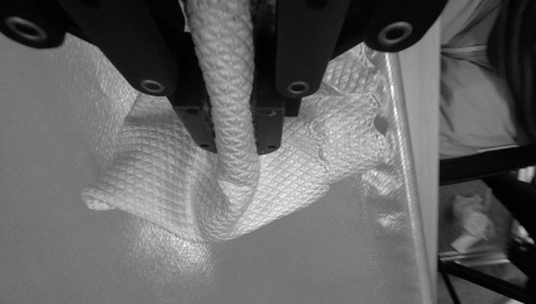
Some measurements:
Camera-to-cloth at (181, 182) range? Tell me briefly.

Close to 0.159 metres.

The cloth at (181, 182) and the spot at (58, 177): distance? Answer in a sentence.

The distance is about 0.269 metres.

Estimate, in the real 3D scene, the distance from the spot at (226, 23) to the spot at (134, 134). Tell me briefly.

approx 0.122 metres

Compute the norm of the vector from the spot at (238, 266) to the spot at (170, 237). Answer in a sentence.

The distance is about 0.101 metres.

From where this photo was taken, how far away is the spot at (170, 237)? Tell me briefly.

Somewhere near 0.365 metres.

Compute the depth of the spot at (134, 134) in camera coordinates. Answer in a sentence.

It's roughly 0.164 metres from the lens.

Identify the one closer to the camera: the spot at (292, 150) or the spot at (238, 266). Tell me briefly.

The spot at (292, 150), it seems.

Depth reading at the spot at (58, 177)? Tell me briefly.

0.333 metres.

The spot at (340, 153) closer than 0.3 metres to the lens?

Yes

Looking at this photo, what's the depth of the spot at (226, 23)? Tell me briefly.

Roughly 0.066 metres from the viewpoint.

